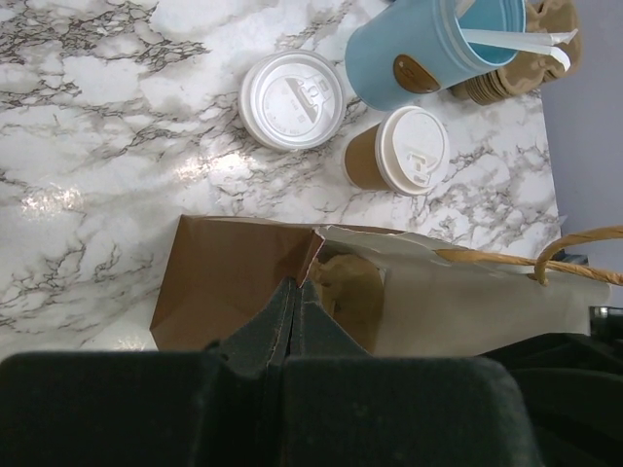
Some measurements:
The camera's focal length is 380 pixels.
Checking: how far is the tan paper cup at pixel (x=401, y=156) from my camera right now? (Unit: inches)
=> 14.3
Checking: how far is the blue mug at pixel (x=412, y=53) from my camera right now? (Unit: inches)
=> 14.4
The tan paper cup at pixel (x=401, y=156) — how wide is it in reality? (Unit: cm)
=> 10.8
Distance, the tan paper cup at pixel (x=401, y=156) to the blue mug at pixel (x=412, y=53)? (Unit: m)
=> 0.102
